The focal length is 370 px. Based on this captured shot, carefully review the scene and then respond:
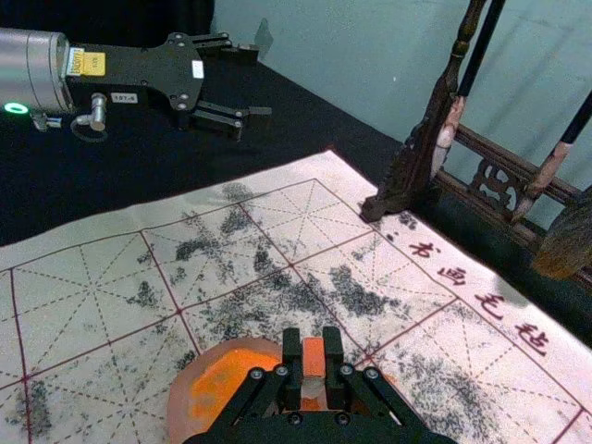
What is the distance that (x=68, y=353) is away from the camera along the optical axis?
9.36 inches

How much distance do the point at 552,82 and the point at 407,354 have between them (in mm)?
288

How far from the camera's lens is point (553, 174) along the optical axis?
24.1cm

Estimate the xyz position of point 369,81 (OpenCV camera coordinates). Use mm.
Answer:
(108, -200, 516)

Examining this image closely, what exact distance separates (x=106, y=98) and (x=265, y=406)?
0.816ft

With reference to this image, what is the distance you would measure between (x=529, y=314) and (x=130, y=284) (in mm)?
317

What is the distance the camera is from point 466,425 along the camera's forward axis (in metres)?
0.221

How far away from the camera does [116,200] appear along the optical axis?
359mm

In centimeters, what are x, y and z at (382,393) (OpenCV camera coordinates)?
(3.2, 6.3, 13.2)

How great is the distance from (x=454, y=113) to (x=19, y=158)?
44.3cm

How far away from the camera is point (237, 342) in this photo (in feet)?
0.783

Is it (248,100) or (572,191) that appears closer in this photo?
(572,191)

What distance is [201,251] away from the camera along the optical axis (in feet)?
1.041

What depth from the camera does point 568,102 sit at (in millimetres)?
331

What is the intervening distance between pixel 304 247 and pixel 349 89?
32.4 centimetres

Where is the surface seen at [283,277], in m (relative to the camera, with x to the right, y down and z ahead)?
(-0.009, 0.046, 0.301)

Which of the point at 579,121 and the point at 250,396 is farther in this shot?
the point at 579,121

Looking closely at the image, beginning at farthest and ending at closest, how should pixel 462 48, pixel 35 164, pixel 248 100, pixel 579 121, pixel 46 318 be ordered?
pixel 248 100
pixel 35 164
pixel 462 48
pixel 46 318
pixel 579 121

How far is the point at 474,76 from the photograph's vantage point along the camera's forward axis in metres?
0.268

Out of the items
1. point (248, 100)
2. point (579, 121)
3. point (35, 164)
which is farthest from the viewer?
point (248, 100)

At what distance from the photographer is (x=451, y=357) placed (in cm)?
25.5

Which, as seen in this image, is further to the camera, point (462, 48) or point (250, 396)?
point (462, 48)

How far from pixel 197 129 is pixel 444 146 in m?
0.203
